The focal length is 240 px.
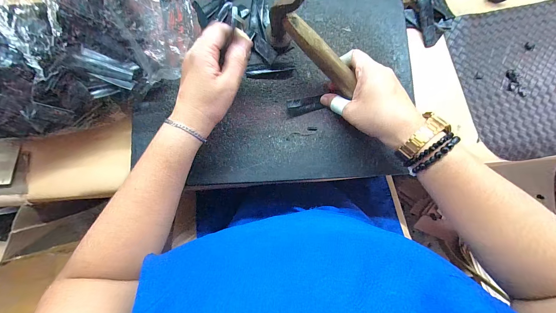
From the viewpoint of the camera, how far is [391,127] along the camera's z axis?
0.266m

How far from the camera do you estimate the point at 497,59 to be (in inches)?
14.99

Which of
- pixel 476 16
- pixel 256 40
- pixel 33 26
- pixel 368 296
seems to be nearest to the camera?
pixel 368 296

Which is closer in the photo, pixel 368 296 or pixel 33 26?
pixel 368 296

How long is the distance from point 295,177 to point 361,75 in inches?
6.06

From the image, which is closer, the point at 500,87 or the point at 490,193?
the point at 490,193

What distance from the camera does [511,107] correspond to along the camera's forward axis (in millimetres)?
368

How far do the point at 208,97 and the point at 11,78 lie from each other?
0.740 feet

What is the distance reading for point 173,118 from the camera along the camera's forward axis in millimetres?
277

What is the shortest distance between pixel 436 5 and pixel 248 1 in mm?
298

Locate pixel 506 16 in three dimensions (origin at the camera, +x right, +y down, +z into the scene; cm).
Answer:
(36.7, -22.5, 38.9)

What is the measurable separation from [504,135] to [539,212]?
7.85 inches

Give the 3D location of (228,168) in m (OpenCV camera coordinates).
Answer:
(-0.068, 0.017, 0.334)

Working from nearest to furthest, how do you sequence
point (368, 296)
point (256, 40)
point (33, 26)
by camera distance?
point (368, 296) → point (33, 26) → point (256, 40)

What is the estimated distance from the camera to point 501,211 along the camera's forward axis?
0.731 feet

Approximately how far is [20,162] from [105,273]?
256mm

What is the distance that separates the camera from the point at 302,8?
36.4cm

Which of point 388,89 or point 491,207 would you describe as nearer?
point 491,207

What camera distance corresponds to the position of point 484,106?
36.9 cm

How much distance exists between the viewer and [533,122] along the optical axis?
0.364m

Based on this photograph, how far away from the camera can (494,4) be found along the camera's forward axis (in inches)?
15.39

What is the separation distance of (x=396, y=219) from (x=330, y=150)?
0.239 meters

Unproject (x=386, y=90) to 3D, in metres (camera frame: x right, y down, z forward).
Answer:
(0.122, -0.074, 0.273)
